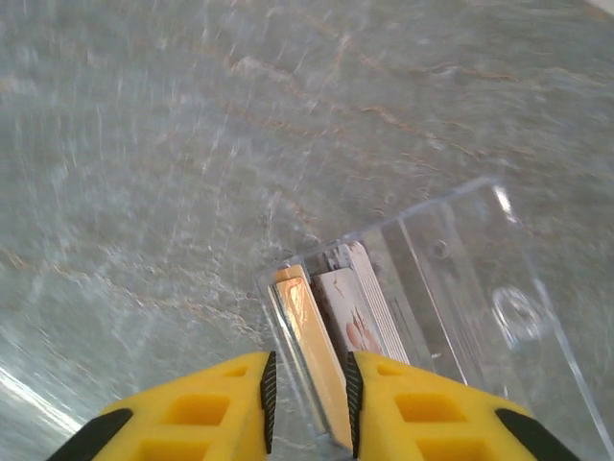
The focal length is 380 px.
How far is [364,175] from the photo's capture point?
0.224 m

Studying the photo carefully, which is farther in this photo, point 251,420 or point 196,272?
point 196,272

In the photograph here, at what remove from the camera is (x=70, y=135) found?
224 millimetres

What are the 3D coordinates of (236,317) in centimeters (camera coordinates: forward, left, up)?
(21.6, 4.3, -5.2)

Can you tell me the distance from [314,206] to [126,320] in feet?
0.418

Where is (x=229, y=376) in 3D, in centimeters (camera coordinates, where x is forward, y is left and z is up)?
(7.6, 1.6, -3.0)

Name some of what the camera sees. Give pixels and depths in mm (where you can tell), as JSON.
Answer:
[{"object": "credit card", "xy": [309, 331], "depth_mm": 182}, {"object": "clear box", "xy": [480, 279]}]

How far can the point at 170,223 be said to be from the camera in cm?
22.0

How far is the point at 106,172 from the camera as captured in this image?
0.222m

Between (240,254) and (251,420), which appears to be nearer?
(251,420)

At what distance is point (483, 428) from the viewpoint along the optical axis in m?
0.057

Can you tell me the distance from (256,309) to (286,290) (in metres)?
0.036

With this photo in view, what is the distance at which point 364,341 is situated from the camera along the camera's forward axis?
153mm

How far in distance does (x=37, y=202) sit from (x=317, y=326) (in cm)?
18.3

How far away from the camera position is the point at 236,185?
0.222m

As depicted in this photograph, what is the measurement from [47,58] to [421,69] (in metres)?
0.230

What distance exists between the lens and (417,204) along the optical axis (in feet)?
0.729
